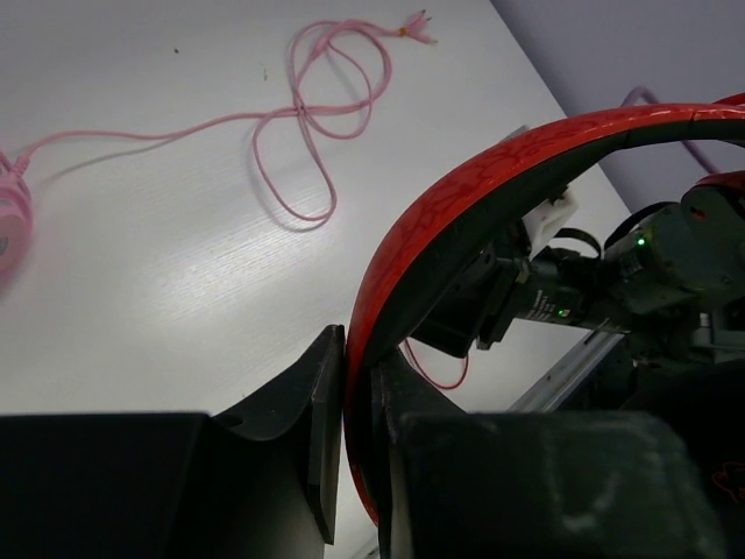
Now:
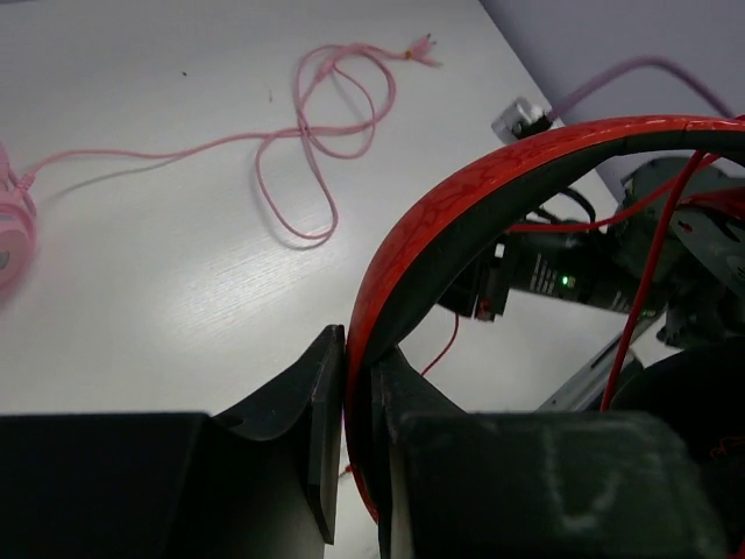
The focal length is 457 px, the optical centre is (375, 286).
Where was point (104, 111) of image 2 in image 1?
[95, 90]
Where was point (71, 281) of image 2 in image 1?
[70, 266]
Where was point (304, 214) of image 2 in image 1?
[303, 196]
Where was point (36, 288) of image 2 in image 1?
[35, 274]
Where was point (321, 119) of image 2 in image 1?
[317, 98]
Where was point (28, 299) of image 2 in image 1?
[27, 286]
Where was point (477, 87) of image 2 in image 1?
[472, 65]
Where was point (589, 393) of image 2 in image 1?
[583, 368]
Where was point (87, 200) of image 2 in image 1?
[83, 183]
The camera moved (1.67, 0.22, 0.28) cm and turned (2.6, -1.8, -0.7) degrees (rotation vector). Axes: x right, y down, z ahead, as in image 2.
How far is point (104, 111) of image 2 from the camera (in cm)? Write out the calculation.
Match in image 1: (95, 90)
Lens distortion: small
With the camera's turn undone = (95, 90) rotated by (-2.6, 1.8, 0.7) degrees = (121, 114)
Shift in x = 121 − 104 = 17 px
Pixels from centre = 121 − 375 = -254 px
Depth = (focal length × move right − pixels from centre × move ahead) ÷ shift = (457 × 1.67 − (-254) × 0.28) ÷ 17 = (763.19 − (-71.12)) ÷ 17 = 834.31 ÷ 17 = 49.1 cm
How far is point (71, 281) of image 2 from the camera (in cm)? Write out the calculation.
Match in image 1: (70, 266)
Lens distortion: small
With the camera's turn undone = (70, 266) rotated by (-2.6, 1.8, 0.7) degrees = (91, 283)
Shift in x = 91 − 71 = 20 px
Pixels from centre = 91 − 375 = -284 px
Depth = (focal length × move right − pixels from centre × move ahead) ÷ shift = (457 × 1.67 − (-284) × 0.28) ÷ 20 = (763.19 − (-79.52)) ÷ 20 = 842.71 ÷ 20 = 42.1 cm
